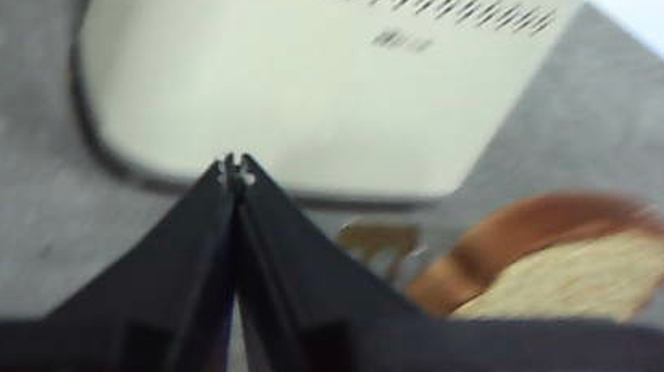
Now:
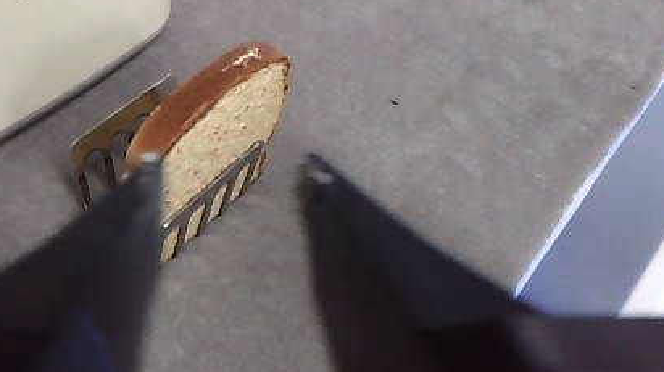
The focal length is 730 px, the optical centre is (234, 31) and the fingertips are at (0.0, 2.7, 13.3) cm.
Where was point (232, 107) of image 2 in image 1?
[611, 264]
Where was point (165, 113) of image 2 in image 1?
[524, 216]
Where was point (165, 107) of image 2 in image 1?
[522, 211]
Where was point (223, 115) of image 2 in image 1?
[596, 265]
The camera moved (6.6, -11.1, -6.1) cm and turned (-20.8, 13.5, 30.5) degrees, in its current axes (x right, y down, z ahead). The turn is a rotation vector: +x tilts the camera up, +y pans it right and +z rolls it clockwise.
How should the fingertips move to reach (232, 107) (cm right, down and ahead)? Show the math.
Same point in image 1: (611, 264)
Lens distortion: small
With the camera's turn undone = (611, 264) rotated by (20.8, -13.5, -30.5) degrees = (410, -164)
Parallax in y = -164 - 107 = -271 px
Pixels from centre = -164 - 31 = -195 px
Depth = (focal length * move down - pixels from centre * move ahead) / parallax = (730 * (-11.1) - (-195) * (-6.1)) / (-271) = (-8103 - 1189.5) / (-271) = -9292.5 / (-271) = 34.3 cm
Right of the camera = (x - centre x) * depth / focal length = (232 - 234) * 34.3 / 730 = -0.1 cm
Down from the camera = (y - centre y) * depth / focal length = (107 - 31) * 34.3 / 730 = 3.6 cm
Offset = (right, down, depth) - fingertips = (-0.1, 3.6, 34.3) - (0.0, 2.7, 13.3) = (-0.1, 0.9, 21.0) cm
Would closing now pinch that exact spot? no
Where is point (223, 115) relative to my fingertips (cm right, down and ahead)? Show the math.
Same point in image 1: (596, 265)
Lens distortion: small
With the camera's turn undone = (596, 265) rotated by (20.8, -13.5, -30.5) degrees = (399, -157)
Parallax in y = -157 - 115 = -272 px
Pixels from centre = -157 - 31 = -188 px
Depth = (focal length * move down - pixels from centre * move ahead) / parallax = (730 * (-11.1) - (-188) * (-6.1)) / (-272) = (-8103 - 1146.8) / (-272) = -9249.8 / (-272) = 34.0 cm
Right of the camera = (x - centre x) * depth / focal length = (223 - 234) * 34.0 / 730 = -0.5 cm
Down from the camera = (y - centre y) * depth / focal length = (115 - 31) * 34.0 / 730 = 3.9 cm
Offset = (right, down, depth) - fingertips = (-0.5, 3.9, 34.0) - (0.0, 2.7, 13.3) = (-0.5, 1.2, 20.7) cm
Would closing now pinch that exact spot? no
